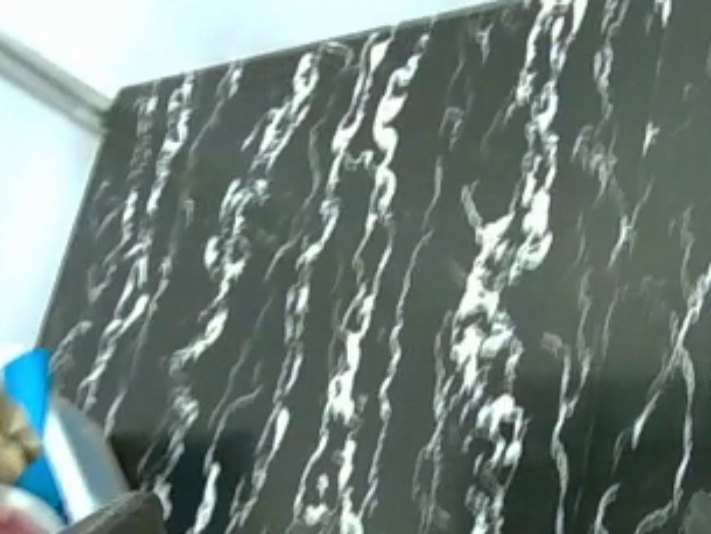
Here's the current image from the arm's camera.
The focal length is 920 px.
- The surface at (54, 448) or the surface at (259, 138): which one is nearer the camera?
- The surface at (54, 448)
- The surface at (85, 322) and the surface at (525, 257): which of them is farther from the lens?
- The surface at (85, 322)
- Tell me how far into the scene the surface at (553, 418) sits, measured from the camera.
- 0.533 m
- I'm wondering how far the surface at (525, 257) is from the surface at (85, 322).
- 0.457 m
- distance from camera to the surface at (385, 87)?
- 0.743 m
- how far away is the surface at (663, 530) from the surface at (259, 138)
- 0.494 m
